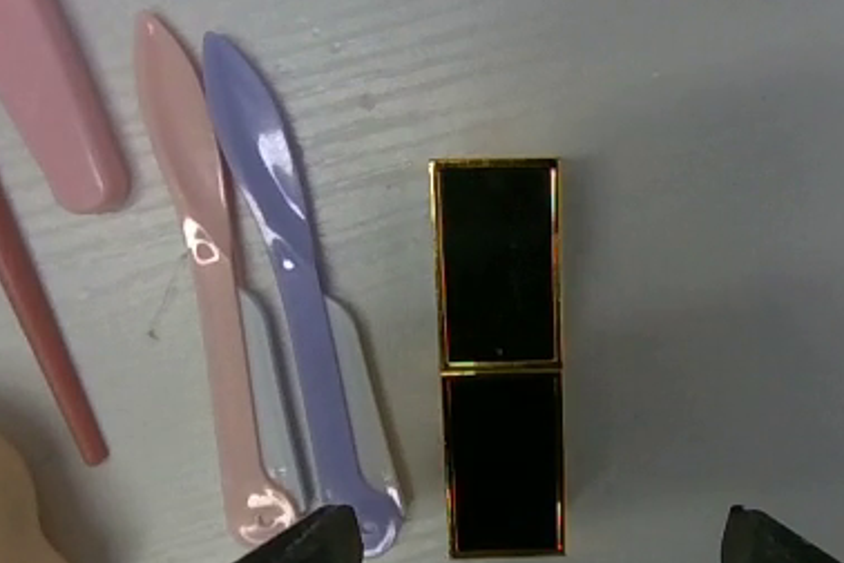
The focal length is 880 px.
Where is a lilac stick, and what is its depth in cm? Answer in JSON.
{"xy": [295, 275], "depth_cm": 17.1}
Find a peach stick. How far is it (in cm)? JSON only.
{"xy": [199, 253], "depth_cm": 17.1}
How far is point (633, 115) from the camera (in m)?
0.17
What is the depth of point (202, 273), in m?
0.17
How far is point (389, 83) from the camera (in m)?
0.16
